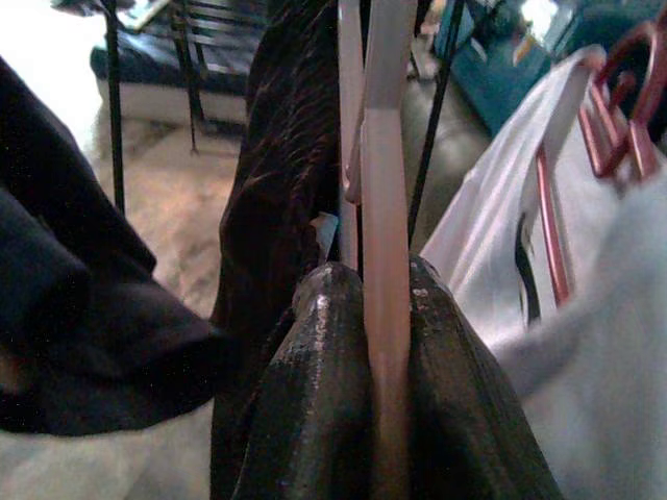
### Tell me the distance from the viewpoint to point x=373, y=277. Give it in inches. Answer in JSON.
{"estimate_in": 2.7}

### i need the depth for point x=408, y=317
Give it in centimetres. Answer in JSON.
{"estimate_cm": 6.5}

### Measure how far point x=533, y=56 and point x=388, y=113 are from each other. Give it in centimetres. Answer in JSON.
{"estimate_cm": 73.7}

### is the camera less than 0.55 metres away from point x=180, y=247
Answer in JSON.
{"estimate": false}

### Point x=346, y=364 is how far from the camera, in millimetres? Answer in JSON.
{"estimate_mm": 61}

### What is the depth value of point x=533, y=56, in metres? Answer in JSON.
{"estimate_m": 0.684}

